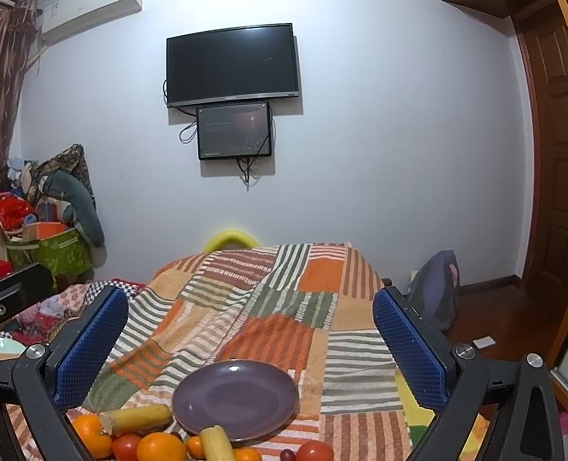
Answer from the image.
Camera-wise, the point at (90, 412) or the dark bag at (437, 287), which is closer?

The point at (90, 412).

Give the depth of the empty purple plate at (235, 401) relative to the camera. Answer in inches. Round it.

16 inches.

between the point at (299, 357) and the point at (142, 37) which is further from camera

The point at (142, 37).

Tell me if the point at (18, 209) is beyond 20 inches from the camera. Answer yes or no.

Yes.

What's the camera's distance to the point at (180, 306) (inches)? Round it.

27 inches.

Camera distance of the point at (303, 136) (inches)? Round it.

59 inches.

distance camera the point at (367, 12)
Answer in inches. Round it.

52 inches.

